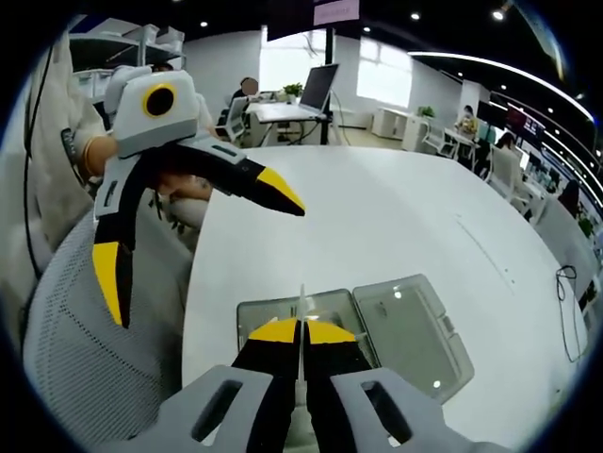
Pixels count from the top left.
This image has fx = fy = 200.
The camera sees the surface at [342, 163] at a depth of 576 mm.
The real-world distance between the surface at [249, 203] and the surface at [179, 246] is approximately 173 mm.
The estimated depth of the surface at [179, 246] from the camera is 263 mm.
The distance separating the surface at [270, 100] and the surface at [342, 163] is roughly 2871 mm.
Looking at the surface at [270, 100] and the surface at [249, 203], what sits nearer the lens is the surface at [249, 203].
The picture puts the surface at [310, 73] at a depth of 794 mm.
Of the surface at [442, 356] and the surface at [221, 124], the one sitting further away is the surface at [221, 124].
